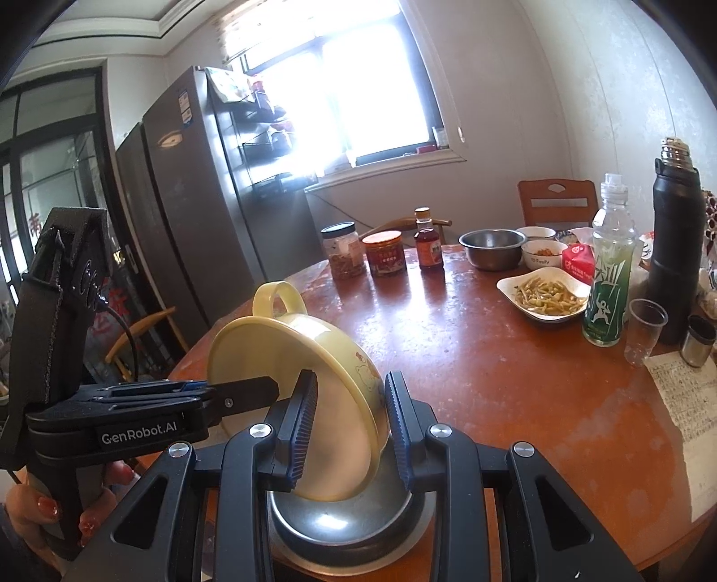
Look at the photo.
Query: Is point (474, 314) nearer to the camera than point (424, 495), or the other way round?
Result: Point (424, 495).
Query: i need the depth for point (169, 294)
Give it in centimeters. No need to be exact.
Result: 141 centimetres.
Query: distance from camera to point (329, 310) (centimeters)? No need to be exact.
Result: 60 centimetres.
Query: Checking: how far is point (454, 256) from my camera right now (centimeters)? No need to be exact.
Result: 70 centimetres.
